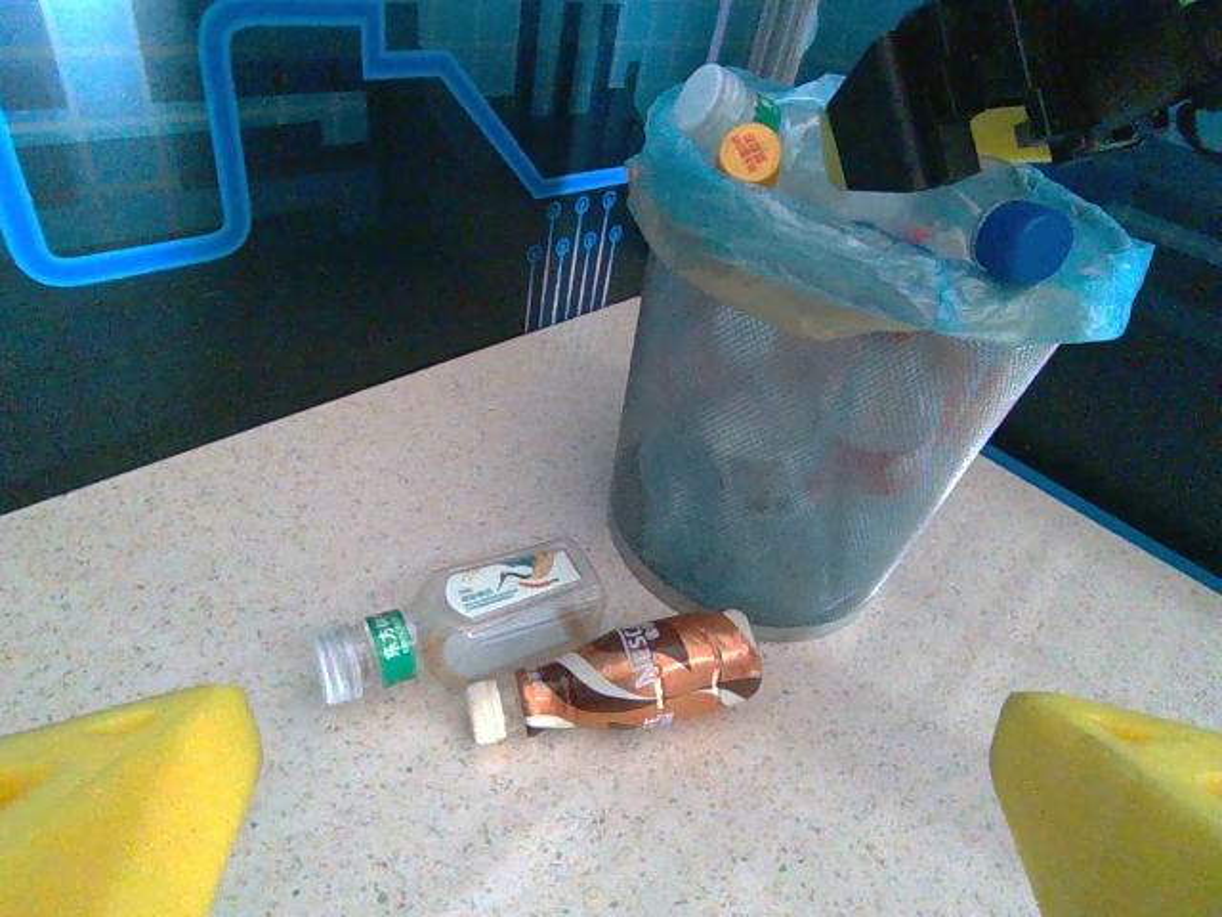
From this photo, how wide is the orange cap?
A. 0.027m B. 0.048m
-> A
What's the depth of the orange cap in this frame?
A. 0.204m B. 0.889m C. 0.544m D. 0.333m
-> D
